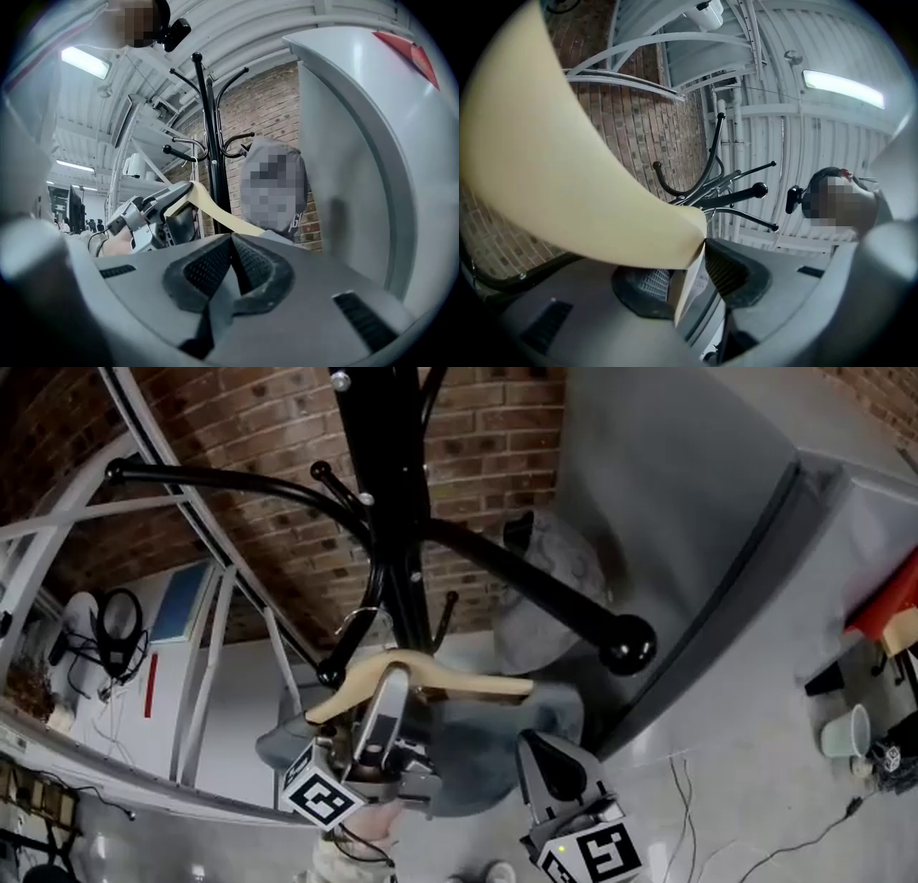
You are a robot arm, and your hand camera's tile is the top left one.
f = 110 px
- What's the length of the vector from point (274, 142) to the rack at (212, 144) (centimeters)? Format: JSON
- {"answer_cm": 17.6}
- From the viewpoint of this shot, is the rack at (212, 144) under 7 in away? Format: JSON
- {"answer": false}
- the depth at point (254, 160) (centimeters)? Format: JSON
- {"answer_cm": 18.2}
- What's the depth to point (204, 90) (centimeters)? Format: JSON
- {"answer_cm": 20.0}
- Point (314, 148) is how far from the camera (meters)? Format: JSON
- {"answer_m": 0.314}
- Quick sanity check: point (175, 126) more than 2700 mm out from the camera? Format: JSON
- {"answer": false}
